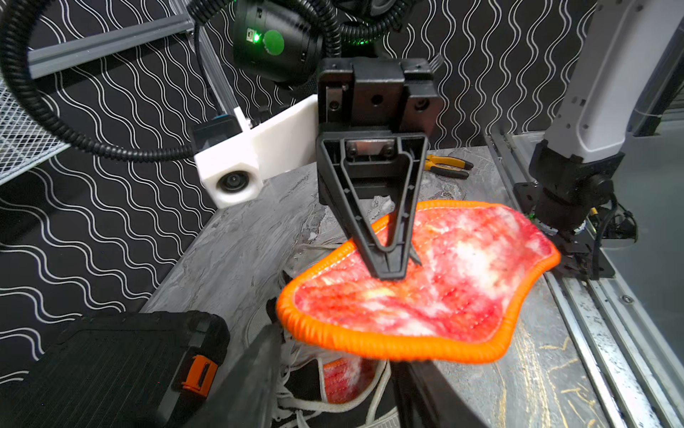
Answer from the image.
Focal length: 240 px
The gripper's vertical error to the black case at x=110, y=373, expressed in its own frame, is 240mm down.
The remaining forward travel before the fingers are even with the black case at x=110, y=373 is 122mm.
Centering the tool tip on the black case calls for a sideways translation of 295mm left.
